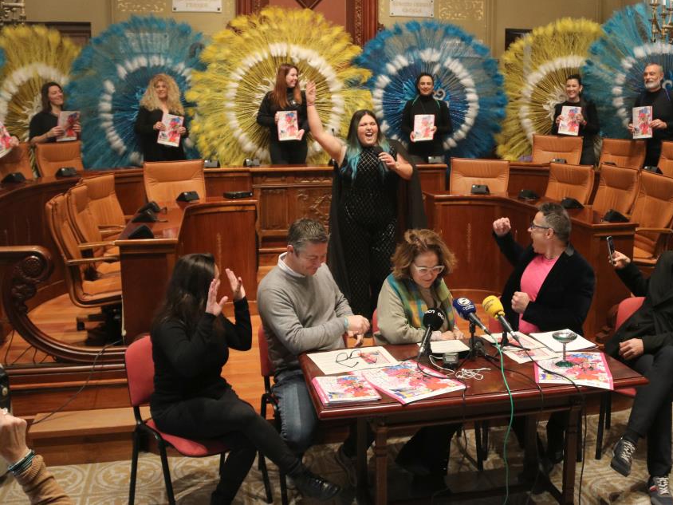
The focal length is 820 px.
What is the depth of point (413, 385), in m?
3.100
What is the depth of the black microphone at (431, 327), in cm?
327.3
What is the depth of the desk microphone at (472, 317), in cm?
324.8
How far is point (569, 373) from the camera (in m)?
3.236
